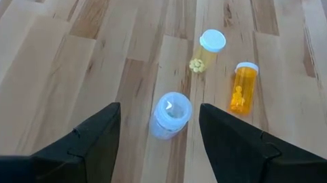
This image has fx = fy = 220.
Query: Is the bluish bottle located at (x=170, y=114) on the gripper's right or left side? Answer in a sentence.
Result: To line up with the bluish bottle located at (x=170, y=114), the gripper must shift right.
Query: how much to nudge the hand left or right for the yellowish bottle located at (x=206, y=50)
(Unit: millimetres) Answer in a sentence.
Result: To be in line with the yellowish bottle located at (x=206, y=50), the fingertips should slide 59 millimetres right.
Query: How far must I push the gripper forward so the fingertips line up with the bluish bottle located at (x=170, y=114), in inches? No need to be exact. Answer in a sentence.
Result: The forward offset of the bluish bottle located at (x=170, y=114) from the gripper's fingertips along the tool axis is 3 inches.
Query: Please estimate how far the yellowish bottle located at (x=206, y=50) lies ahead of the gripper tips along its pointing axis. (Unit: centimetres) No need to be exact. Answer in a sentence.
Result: Counting only the direction the gripper points, the yellowish bottle located at (x=206, y=50) is ahead of the jaw tips by 14 centimetres.
